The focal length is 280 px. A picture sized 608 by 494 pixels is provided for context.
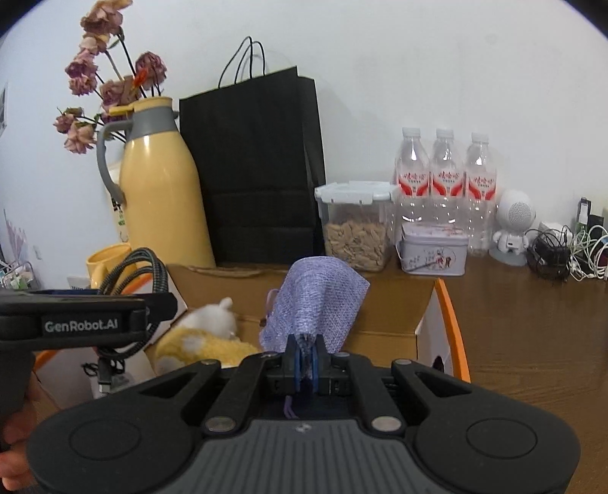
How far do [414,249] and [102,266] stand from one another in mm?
489

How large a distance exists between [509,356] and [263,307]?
0.280 metres

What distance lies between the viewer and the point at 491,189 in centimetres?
39.2

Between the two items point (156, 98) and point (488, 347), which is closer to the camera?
point (488, 347)

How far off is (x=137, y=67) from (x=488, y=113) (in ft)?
2.063

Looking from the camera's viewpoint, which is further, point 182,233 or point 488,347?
point 182,233

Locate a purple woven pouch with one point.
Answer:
[315,304]

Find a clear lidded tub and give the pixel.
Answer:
(357, 228)

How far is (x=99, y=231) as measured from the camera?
2.564 ft

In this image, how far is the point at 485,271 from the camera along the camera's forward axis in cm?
40.1

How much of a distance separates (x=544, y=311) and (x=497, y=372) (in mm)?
166

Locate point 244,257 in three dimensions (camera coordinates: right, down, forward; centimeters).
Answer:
(-11.1, -3.1, 51.2)

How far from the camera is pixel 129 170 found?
338mm

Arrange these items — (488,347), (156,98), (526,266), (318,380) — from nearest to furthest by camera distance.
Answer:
(318,380), (488,347), (156,98), (526,266)

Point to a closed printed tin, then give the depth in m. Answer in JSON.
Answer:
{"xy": [433, 247], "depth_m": 0.390}

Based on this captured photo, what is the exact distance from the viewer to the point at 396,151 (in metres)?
0.466

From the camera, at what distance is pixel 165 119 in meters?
0.348

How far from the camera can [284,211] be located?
0.454 m

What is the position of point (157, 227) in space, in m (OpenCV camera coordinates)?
(-0.220, -0.070, 0.376)

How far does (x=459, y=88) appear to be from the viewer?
1.223 ft
